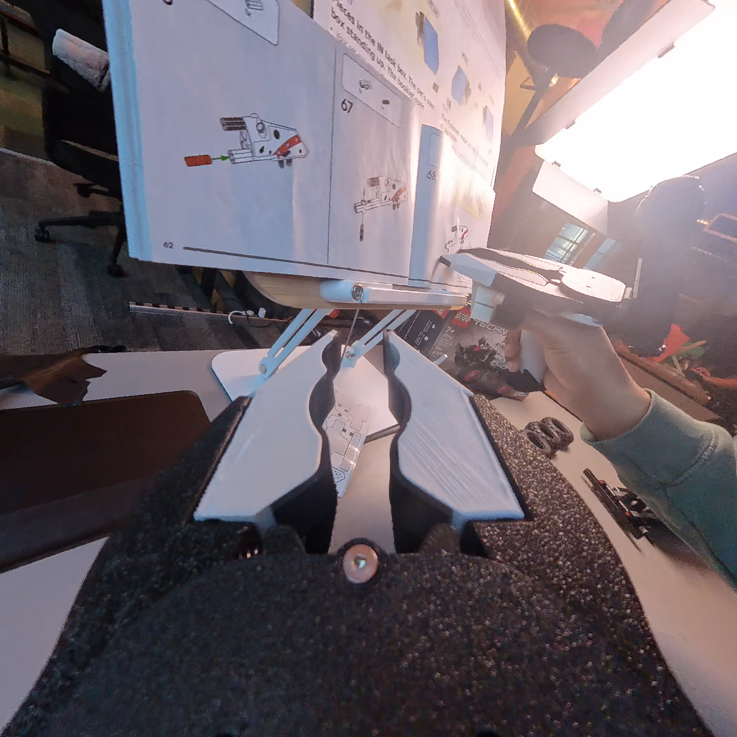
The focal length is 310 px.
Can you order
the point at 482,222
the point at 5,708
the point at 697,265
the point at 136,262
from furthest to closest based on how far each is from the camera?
the point at 697,265
the point at 136,262
the point at 482,222
the point at 5,708

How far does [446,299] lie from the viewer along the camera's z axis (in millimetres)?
312

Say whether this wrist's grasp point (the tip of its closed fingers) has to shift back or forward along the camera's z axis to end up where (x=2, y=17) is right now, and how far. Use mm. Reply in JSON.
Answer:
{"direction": "forward", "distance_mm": 2645}

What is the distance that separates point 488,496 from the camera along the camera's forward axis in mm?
67

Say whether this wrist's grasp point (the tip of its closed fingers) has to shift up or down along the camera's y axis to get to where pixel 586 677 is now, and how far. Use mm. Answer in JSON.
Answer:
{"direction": "down", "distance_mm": 55}

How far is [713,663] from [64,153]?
241.9 cm

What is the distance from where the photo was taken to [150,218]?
12.9 cm

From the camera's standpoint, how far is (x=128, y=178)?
0.409 ft

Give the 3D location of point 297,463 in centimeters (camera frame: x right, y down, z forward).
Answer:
(-1.7, 2.3, 7.5)

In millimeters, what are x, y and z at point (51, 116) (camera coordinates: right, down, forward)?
(-1441, -1146, 1406)

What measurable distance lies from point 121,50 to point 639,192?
0.740 meters

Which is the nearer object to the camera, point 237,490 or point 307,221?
point 237,490

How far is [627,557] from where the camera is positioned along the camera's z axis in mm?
366

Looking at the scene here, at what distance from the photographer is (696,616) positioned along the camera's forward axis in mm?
333

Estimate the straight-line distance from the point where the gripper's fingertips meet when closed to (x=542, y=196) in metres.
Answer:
0.553

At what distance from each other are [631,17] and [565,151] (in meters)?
1.481

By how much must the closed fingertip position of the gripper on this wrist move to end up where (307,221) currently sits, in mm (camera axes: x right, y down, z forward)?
(-37, -74, 32)

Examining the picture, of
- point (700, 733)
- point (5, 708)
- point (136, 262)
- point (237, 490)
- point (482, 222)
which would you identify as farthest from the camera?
point (136, 262)

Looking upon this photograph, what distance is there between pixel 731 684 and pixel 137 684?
498mm

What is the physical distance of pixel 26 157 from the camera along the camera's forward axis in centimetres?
228.5

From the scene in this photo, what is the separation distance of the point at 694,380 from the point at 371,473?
12.097ft

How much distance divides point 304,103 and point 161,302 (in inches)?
69.10

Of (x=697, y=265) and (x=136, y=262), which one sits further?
(x=697, y=265)

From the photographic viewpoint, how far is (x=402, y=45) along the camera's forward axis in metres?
0.217

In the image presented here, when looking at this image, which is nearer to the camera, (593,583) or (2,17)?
(593,583)

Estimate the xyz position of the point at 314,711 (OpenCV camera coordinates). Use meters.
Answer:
(-0.007, 0.042, 0.038)

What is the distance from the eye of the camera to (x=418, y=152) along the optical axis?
0.821 ft
